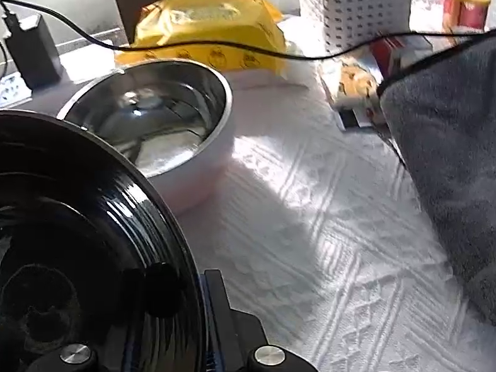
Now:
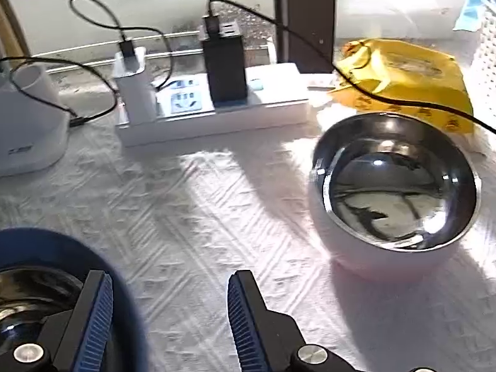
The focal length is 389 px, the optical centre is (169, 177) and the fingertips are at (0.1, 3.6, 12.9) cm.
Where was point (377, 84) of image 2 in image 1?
[159, 39]
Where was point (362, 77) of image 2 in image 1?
[144, 36]
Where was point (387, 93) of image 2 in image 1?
[169, 44]
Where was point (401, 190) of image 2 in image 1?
[161, 129]
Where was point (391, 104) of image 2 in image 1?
[177, 54]
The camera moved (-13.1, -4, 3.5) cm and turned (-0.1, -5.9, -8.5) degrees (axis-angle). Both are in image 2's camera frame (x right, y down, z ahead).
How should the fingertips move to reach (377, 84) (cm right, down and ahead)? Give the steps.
Match in image 1: (159, 39)
Lens distortion: too large to triangulate
Depth ≈ 28.4 cm
Right of the camera ≈ 17.4 cm
Down from the camera ≈ -7.7 cm
Offset = (right, down, depth) − fingertips = (17.4, -7.7, 28.4) − (0.1, 3.6, 12.9) = (17.3, -11.3, 15.5) cm
Between the fingers? no
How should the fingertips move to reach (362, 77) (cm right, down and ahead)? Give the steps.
Match in image 1: (144, 36)
Lens distortion: too large to triangulate
Depth ≈ 28.8 cm
Right of the camera ≈ 16.2 cm
Down from the camera ≈ -8.3 cm
Offset = (right, down, depth) − fingertips = (16.2, -8.3, 28.8) − (0.1, 3.6, 12.9) = (16.1, -11.9, 15.9) cm
Between the fingers? no
